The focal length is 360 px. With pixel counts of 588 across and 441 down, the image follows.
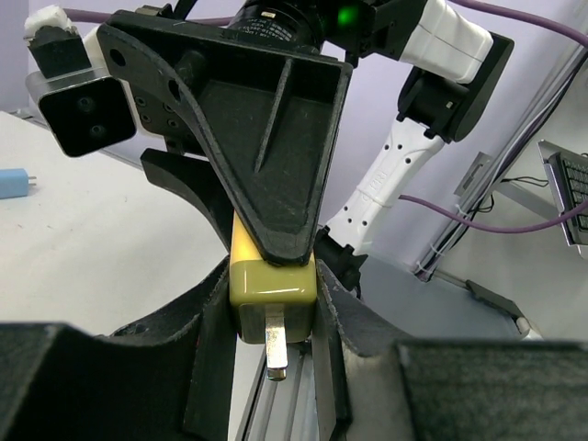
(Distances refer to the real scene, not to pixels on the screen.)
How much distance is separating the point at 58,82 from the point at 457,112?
0.41 metres

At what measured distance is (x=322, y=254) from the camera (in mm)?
524

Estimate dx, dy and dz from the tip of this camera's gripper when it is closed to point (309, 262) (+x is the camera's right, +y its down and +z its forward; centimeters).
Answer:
(1.1, -0.5, -3.7)

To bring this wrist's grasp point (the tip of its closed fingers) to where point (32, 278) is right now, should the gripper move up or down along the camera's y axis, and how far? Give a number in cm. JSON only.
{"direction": "down", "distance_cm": 5.5}

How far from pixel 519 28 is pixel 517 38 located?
0.01 m

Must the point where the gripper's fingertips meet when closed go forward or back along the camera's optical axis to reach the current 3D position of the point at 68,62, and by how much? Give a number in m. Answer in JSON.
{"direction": "forward", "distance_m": 0.027}

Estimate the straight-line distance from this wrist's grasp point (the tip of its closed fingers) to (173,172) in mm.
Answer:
78

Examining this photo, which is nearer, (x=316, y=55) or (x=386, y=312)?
(x=316, y=55)

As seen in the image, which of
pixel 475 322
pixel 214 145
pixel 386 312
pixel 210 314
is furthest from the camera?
pixel 475 322

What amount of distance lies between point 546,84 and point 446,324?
48.5 cm

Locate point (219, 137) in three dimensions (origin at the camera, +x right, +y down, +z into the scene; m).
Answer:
(-0.026, -0.030, 0.127)

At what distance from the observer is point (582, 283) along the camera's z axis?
87.0 cm

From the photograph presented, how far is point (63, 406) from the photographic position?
3.1 centimetres

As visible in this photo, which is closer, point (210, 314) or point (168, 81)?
point (210, 314)

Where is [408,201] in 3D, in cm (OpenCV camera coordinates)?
(25.9, -4.7, 80.4)

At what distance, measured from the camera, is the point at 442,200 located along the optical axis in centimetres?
79.2

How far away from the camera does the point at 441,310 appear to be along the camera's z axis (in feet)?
2.50

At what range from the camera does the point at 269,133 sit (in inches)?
4.90

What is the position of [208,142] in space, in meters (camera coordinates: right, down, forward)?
(-0.029, -0.028, 0.124)

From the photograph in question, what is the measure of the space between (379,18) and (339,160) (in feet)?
1.82

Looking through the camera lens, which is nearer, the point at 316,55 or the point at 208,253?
the point at 316,55

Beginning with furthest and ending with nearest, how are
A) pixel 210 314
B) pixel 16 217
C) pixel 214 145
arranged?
pixel 16 217, pixel 214 145, pixel 210 314

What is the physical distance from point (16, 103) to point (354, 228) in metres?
0.82

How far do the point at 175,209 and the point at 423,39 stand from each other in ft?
1.77

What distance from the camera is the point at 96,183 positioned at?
2.228 ft

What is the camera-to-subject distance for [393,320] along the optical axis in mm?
675

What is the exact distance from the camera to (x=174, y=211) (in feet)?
2.28
